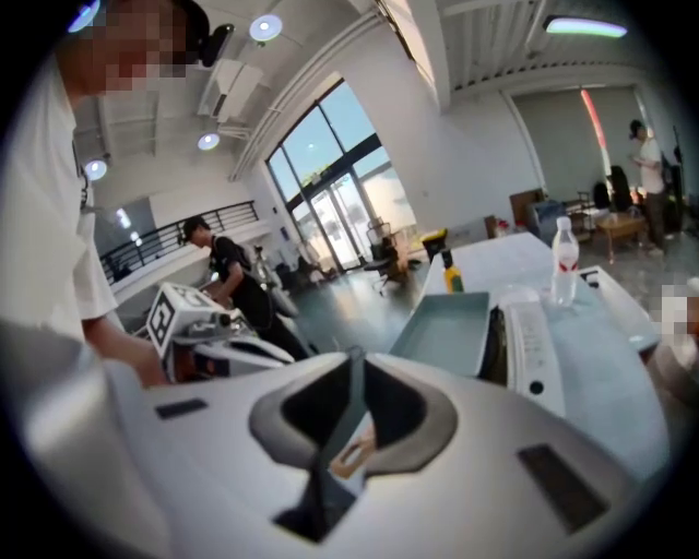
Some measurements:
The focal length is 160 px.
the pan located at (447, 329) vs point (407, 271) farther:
Point (407, 271).
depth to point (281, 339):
1.25 metres.
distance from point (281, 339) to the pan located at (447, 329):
1.30 metres.
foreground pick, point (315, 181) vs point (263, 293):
Point (263, 293).
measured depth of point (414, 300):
2.08 metres.
